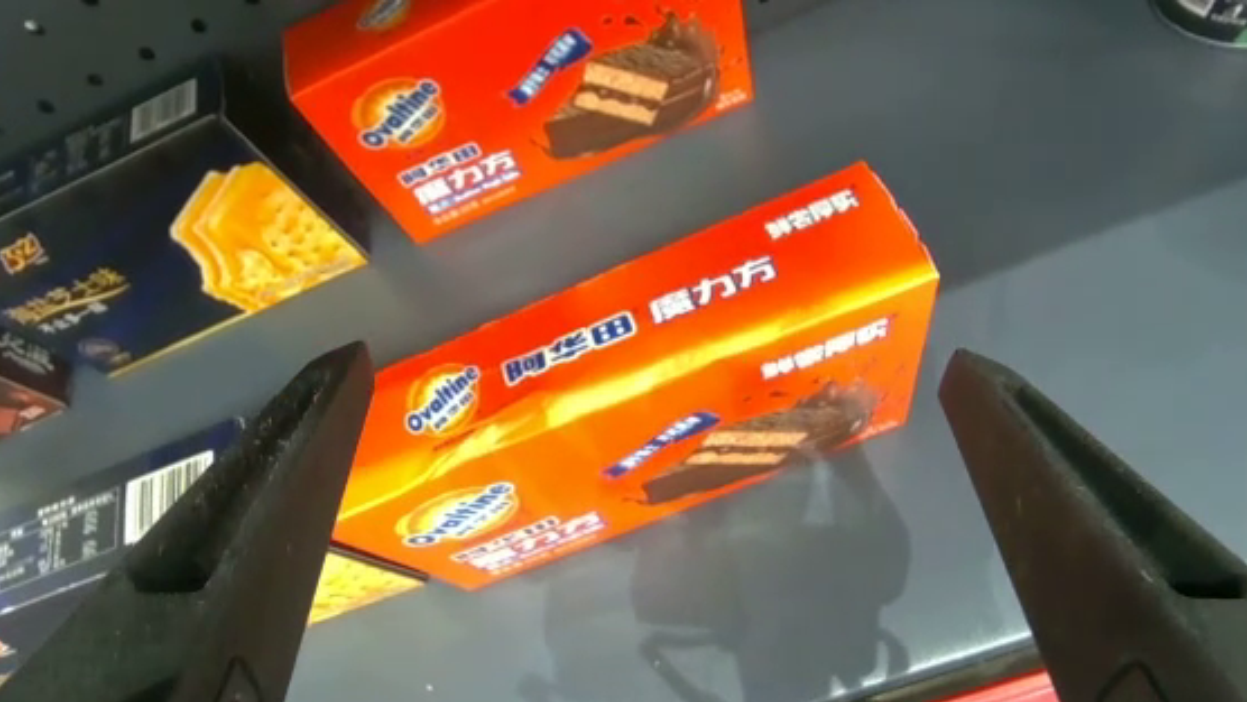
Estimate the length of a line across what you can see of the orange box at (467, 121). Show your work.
True size: about 17.1 cm
Endpoints: (310, 121), (700, 121)
Size in pixels = 700 - 310 = 390 px
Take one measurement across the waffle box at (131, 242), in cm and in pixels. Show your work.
True size: about 11.4 cm
Endpoints: (79, 126), (178, 345)
Size in pixels = sqrt((178 - 79)^2 + (345 - 126)^2) = 240 px
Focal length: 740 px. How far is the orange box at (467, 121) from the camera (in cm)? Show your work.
Depth = focal length * true size / size in pixels = 740 * 17.1 / 390 = 32.4 cm
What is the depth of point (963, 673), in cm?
23.4
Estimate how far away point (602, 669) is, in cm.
26.3
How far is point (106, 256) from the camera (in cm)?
31.8
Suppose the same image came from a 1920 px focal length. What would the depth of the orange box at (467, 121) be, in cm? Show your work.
Depth = focal length * true size / size in pixels = 1920 * 17.1 / 390 = 84.2 cm
